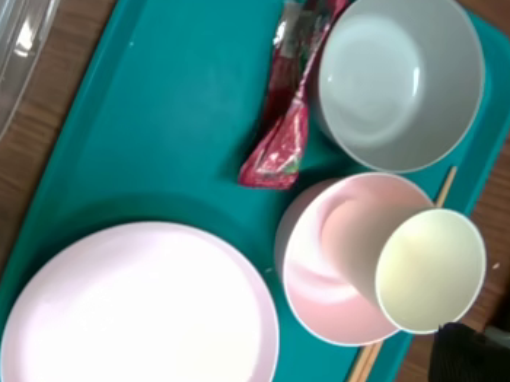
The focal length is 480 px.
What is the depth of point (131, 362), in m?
0.33
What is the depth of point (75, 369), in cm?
32.3
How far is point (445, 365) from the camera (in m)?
0.09
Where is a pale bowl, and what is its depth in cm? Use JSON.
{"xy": [398, 75], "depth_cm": 34.8}
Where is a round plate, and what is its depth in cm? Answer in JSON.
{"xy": [140, 333], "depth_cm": 33.1}
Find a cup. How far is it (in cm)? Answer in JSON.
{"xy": [432, 271], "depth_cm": 27.8}
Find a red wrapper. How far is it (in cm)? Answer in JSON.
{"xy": [290, 129], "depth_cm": 30.7}
